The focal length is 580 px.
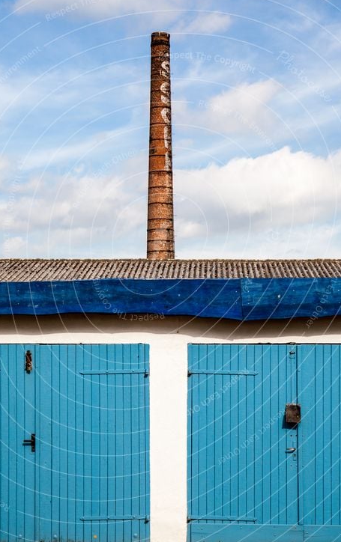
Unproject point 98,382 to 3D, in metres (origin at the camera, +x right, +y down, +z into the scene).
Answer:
(-0.89, 1.37, 7.18)

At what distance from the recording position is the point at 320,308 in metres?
6.98

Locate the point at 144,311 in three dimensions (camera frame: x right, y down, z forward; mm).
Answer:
(-318, 495, 7055)

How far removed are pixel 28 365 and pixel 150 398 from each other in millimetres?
1556

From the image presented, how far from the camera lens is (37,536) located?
23.4 ft

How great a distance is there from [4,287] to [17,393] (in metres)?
1.33

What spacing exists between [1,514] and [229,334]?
11.7 feet

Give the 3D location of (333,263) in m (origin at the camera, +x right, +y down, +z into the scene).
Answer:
(3.08, -0.15, 11.03)

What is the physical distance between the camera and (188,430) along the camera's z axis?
7.15 meters

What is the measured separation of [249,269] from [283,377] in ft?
8.76

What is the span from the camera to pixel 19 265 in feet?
34.6

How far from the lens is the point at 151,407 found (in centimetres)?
719

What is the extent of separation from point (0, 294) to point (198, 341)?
250cm

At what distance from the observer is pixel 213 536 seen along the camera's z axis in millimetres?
7106

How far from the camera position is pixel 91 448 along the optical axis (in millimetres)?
7141

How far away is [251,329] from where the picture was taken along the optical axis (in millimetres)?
7176

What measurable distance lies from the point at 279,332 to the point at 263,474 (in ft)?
5.62

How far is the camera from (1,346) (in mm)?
7225
